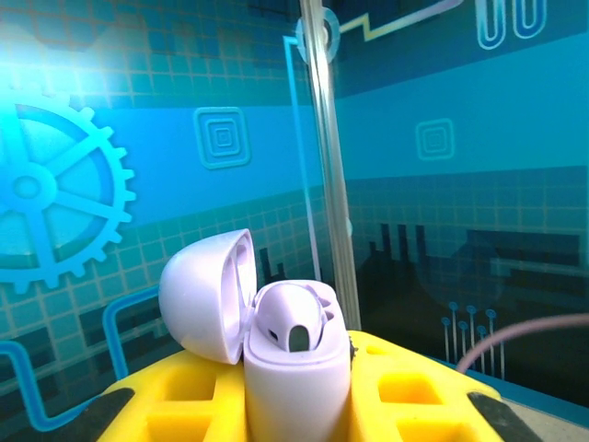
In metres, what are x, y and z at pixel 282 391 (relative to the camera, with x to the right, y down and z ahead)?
(-0.002, 0.028, 0.058)

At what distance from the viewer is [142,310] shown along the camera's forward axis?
600 mm

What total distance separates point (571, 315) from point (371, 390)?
0.707 m

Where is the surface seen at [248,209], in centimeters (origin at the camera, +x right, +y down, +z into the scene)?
(-9.4, -2.3, 74.3)

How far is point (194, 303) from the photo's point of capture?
61mm

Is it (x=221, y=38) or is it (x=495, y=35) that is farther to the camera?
(x=221, y=38)

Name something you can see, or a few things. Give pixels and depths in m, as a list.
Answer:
- case (294, 368): 0.057 m

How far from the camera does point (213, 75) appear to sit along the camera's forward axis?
678 millimetres

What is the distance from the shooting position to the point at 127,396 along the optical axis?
6.1 cm

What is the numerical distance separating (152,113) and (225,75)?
0.173 meters

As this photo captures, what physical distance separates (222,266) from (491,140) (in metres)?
0.676

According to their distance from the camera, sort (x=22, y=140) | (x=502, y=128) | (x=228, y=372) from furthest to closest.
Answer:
(x=502, y=128)
(x=22, y=140)
(x=228, y=372)

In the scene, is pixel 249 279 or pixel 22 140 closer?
pixel 249 279

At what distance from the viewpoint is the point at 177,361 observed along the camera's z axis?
0.234 feet

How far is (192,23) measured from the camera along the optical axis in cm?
64.7

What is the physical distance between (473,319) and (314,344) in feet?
2.521

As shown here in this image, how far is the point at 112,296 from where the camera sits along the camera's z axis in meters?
0.569

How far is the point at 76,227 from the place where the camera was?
53.3 cm
